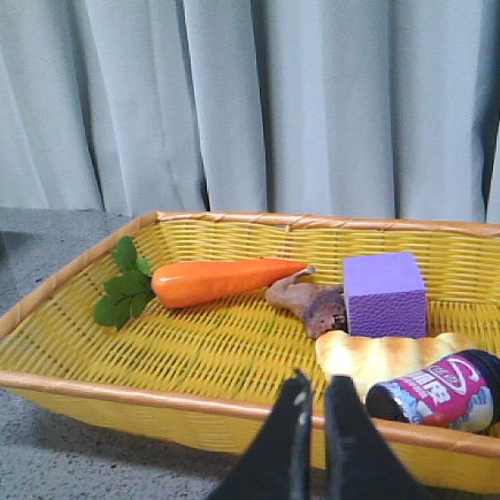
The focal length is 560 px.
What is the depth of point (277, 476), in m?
0.077
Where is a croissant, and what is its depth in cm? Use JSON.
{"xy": [371, 361], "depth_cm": 37.8}
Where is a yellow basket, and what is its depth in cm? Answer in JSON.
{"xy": [193, 376], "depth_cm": 42.9}
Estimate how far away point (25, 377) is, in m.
0.325
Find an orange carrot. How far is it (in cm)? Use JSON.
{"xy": [187, 282], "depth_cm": 49.5}
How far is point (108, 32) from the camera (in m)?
0.634
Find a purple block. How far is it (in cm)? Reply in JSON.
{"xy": [384, 290], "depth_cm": 41.9}
